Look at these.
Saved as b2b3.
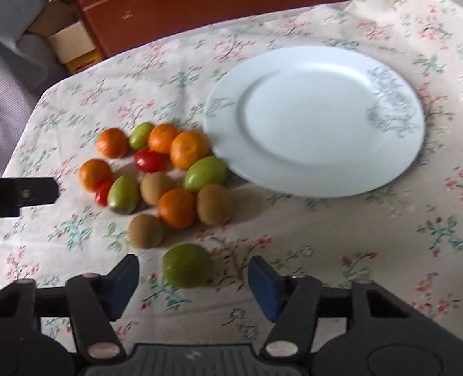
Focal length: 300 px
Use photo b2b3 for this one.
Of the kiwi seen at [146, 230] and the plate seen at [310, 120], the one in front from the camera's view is the kiwi.
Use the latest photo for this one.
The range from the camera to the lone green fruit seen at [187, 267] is 7.1 in.
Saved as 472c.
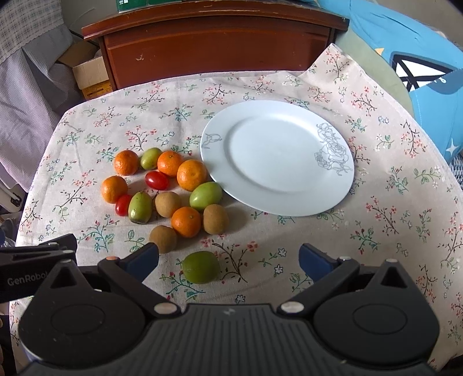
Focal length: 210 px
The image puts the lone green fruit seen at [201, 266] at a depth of 6.7 in.
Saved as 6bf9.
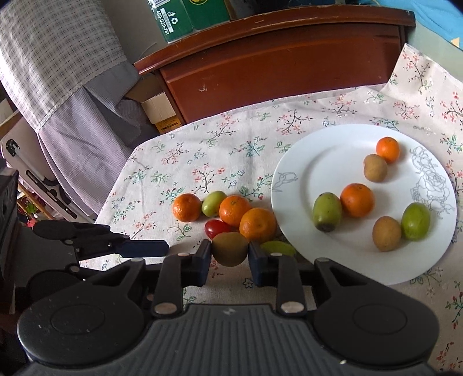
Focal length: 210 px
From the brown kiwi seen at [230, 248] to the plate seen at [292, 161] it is 5.5 in.
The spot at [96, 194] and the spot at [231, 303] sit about 22.4 in from each other.
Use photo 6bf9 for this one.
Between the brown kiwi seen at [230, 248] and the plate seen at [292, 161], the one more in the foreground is the brown kiwi.
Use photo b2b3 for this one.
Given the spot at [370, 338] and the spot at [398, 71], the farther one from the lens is the spot at [398, 71].
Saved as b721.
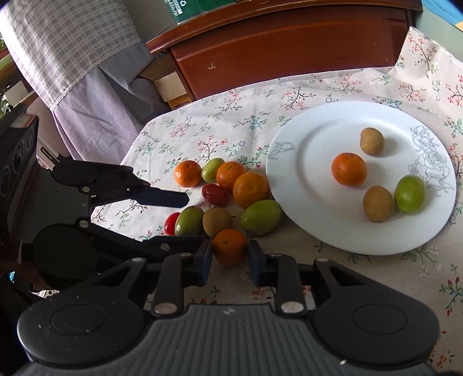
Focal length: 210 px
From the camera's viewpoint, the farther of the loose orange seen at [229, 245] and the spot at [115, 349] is the loose orange seen at [229, 245].
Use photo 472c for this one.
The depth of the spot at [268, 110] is 12.2 in.
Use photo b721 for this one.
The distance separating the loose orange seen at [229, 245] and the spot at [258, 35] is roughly 12.6 in.
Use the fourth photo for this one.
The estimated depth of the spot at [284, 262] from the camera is 3.6 in.
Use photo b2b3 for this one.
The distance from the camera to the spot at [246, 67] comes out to 12.2 in.
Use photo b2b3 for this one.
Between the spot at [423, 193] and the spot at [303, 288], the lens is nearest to the spot at [303, 288].
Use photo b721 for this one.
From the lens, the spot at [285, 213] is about 6.6 in away.
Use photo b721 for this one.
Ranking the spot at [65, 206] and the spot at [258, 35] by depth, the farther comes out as the spot at [258, 35].
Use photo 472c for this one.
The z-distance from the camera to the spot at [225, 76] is 14.7 in.
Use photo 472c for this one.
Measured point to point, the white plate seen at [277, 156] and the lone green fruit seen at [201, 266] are 6.6 in apart.
